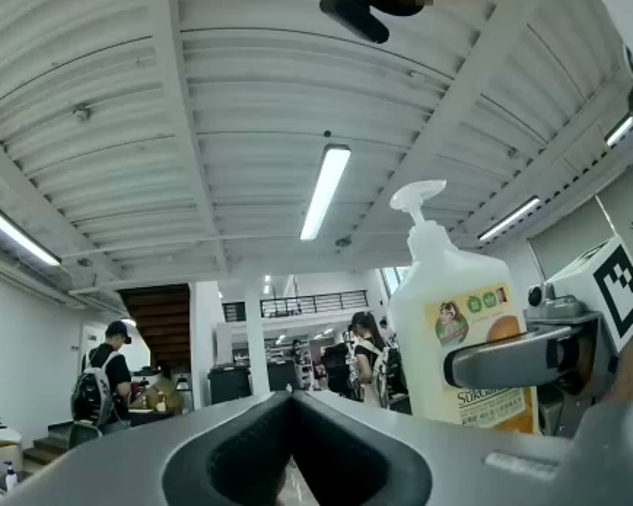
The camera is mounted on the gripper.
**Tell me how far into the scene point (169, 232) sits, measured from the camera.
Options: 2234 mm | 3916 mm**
2234 mm

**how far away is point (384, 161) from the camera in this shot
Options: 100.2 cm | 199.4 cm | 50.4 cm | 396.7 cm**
199.4 cm

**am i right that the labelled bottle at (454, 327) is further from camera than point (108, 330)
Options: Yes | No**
No

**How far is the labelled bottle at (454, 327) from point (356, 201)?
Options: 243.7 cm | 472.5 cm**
243.7 cm

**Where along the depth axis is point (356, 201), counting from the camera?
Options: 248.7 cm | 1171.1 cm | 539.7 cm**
248.7 cm

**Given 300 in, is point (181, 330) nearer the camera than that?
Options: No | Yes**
Yes

